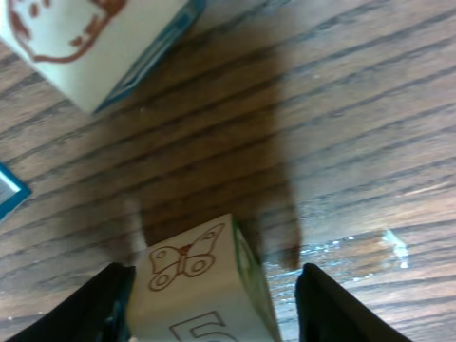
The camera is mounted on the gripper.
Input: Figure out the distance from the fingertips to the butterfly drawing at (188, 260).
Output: 1.5 cm
